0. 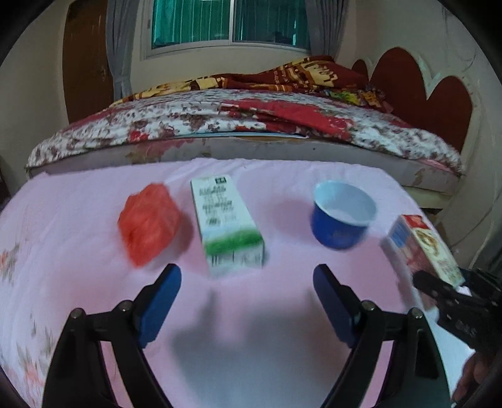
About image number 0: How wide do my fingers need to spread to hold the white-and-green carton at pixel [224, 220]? ~2.1 in
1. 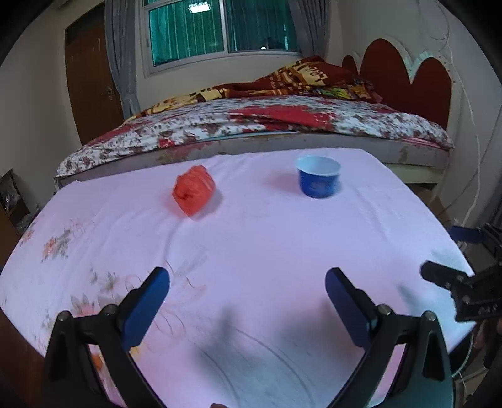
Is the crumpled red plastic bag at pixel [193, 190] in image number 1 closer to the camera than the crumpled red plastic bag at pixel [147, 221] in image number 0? no
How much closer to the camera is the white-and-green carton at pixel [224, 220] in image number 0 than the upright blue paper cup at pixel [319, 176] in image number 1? 3.9 in
